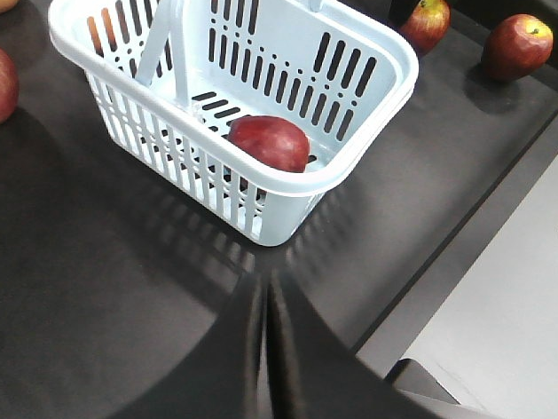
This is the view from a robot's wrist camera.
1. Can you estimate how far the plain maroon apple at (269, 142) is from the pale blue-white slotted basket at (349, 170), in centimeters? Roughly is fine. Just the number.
11
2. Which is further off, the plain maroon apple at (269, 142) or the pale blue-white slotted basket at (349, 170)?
plain maroon apple
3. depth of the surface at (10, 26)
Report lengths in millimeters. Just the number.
536
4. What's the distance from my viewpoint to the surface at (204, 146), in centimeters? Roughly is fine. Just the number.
30
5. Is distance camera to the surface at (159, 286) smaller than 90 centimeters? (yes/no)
Yes.
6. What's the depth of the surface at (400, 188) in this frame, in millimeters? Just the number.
485
